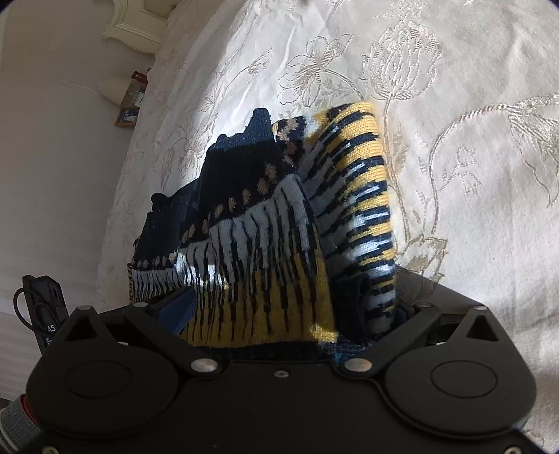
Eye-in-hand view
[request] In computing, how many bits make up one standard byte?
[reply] Eight bits
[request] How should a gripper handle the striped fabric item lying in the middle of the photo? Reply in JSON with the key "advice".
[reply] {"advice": "Pinch a fold of the fabric gently but firmly, lift it slowly, and avoid catching the cover underneath."}
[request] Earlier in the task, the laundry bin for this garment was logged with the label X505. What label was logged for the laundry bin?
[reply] X505
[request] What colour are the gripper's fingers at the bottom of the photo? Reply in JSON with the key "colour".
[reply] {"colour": "black"}
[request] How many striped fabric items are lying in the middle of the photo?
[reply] There is one striped fabric item.
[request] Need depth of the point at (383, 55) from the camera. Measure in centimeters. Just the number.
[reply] 11.7
